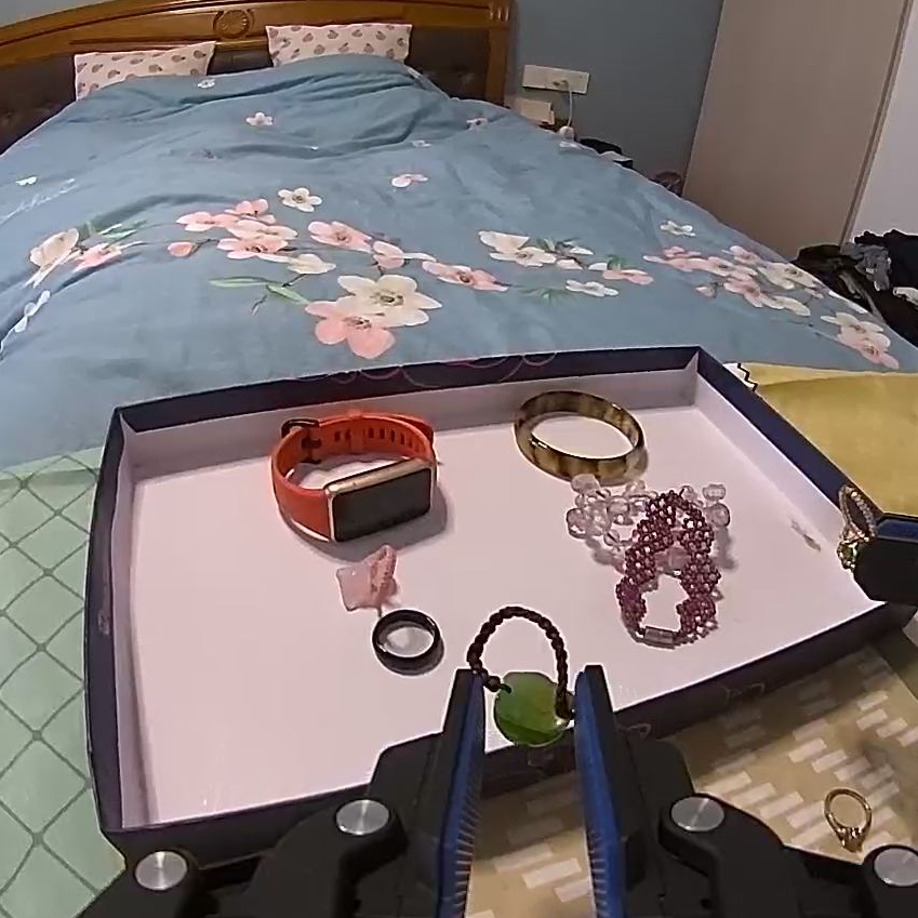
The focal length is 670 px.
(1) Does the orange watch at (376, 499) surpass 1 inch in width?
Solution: Yes.
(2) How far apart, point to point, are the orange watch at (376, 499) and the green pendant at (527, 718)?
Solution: 132 millimeters.
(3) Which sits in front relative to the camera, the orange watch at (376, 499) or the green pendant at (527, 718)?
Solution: The green pendant.
